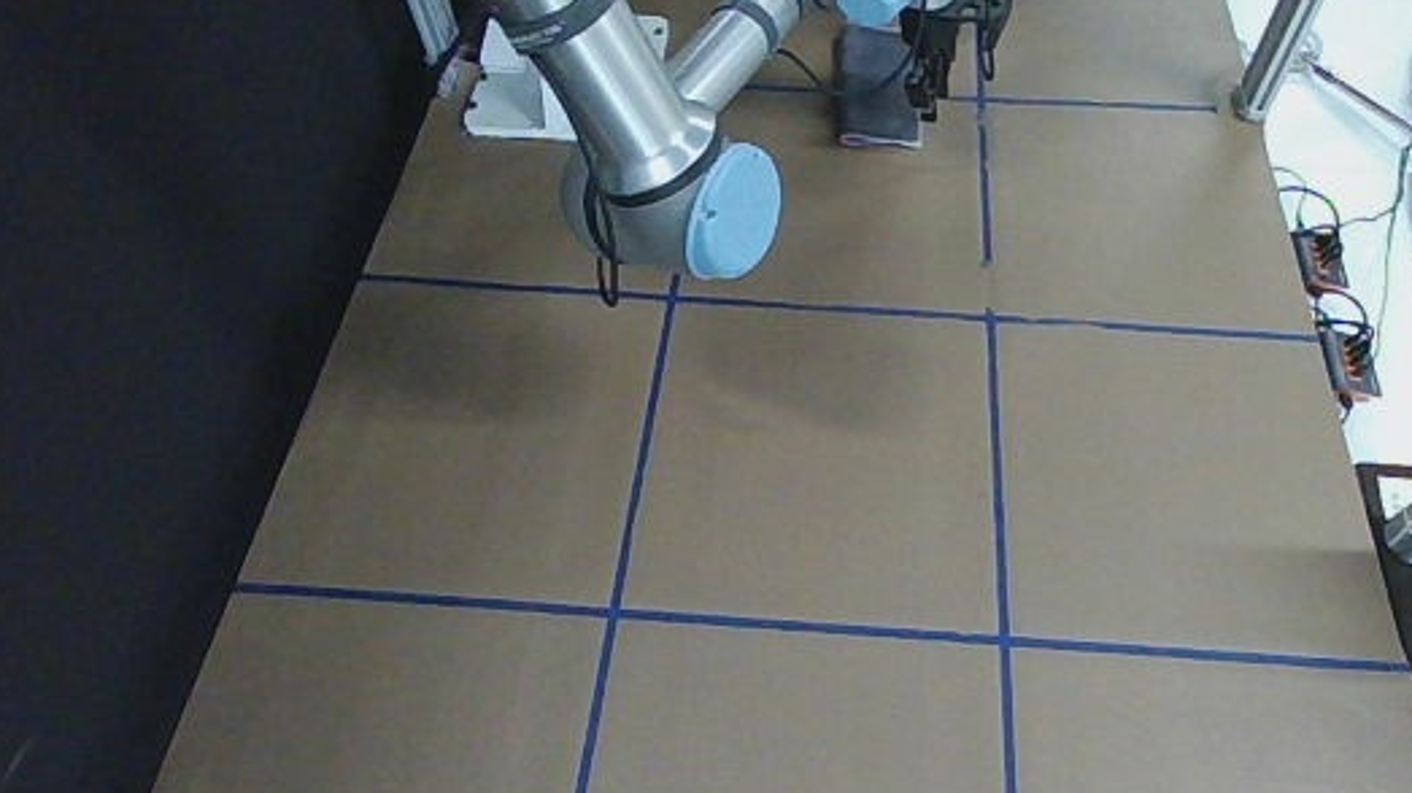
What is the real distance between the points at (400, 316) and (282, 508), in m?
0.27
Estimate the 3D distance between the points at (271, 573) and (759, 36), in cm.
77.0
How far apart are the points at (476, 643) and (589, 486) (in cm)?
19.8
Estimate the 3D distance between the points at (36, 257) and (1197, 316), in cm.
120.4
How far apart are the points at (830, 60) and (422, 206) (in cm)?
62.9
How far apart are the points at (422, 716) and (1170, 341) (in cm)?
92.8
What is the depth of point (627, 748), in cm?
94.8
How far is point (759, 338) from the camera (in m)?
1.22
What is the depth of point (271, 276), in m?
1.24
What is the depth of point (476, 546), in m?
1.06
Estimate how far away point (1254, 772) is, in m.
0.94
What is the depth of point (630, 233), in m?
0.86
